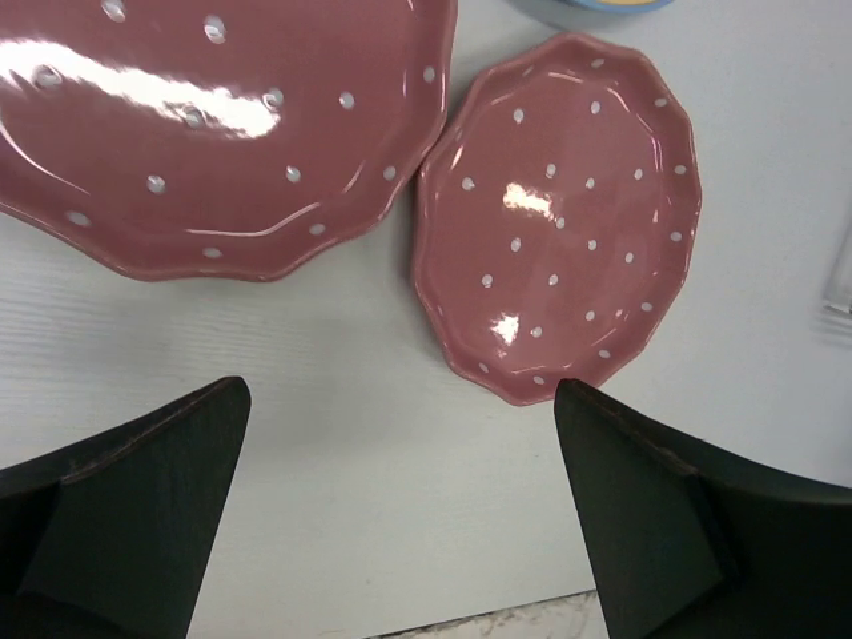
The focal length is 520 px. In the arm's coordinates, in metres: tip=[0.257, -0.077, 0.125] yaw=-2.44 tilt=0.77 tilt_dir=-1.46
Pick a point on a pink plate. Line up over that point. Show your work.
Pink plate: at (561, 189)
Where the gripper would land: (298, 309)
Error right in the image ≈ 0.145 m
Error up in the image ≈ 0.054 m
Image right, in the arm's axes = (cos(yaw), sin(yaw)) = (cos(-2.44), sin(-2.44)) = (-0.764, -0.645)
Image up, in the arm's axes = (-sin(yaw), cos(yaw)) = (0.645, -0.764)
Move = error right × image right + error up × image up = 0.145 × (-0.764, -0.645) + 0.054 × (0.645, -0.764) = (-0.076, -0.135) m
New position = tip + move = (0.257, -0.077) + (-0.076, -0.135) = (0.181, -0.212) m
Distance to move = √((-0.076)² + (-0.135)²) = 0.155 m
Lined up to begin with (within 0.02 m)? 0.155 ≥ 0.02, so no
